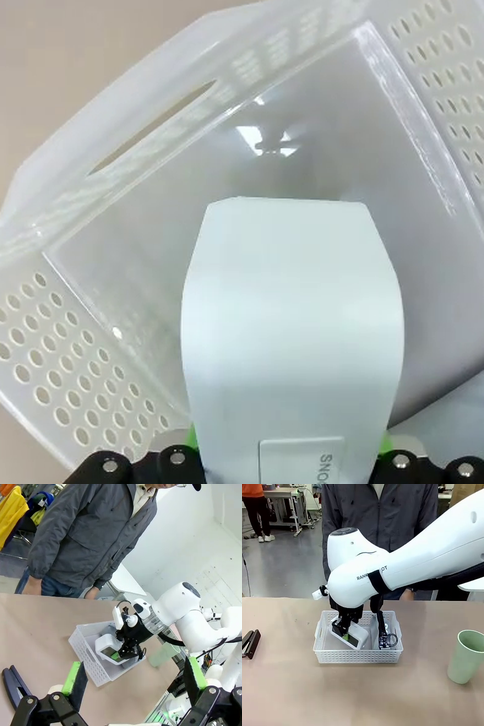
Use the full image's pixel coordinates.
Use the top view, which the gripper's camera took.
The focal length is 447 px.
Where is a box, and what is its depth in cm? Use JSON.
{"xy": [293, 336], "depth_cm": 9.2}
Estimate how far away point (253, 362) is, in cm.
9.3
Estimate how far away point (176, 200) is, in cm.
19.8
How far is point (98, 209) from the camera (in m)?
0.20
